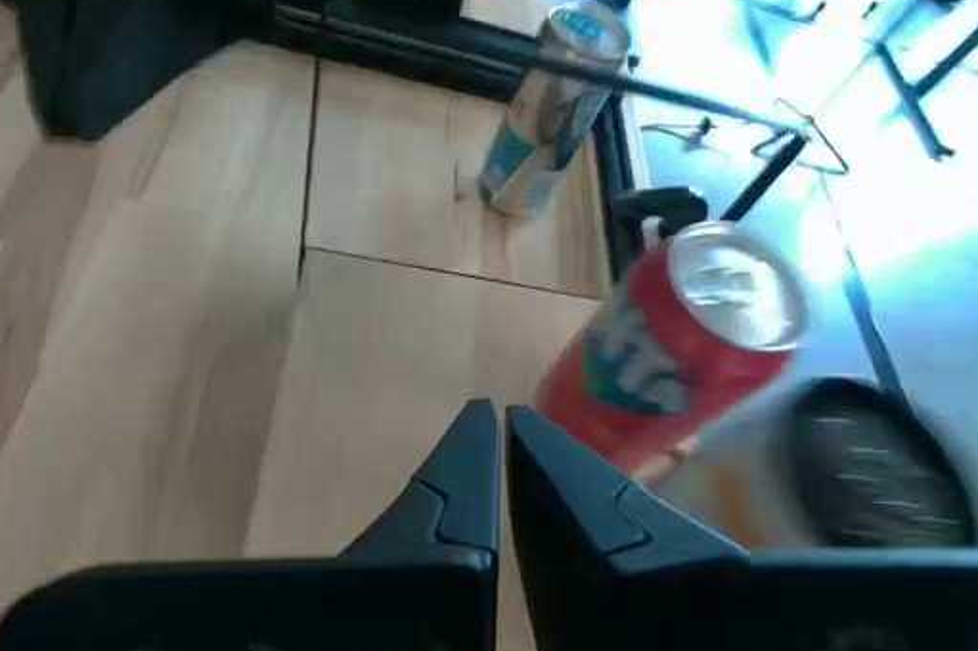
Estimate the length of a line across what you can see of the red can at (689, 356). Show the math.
Physical size ~ 5.8 cm
Endpoints: (613, 295), (743, 400)
Size in pixels = sqrt((743 - 613)**2 + (400 - 295)**2) = 167 px
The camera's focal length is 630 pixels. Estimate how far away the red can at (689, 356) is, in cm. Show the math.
Distance = focal length * physical size / size in pixels = 630 * 5.8 / 167 = 21.9 cm
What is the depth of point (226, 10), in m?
0.165
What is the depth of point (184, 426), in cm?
30.9
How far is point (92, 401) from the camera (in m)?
0.303
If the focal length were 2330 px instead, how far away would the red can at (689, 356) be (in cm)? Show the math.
Distance = focal length * physical size / size in pixels = 2330 * 5.8 / 167 = 80.9 cm
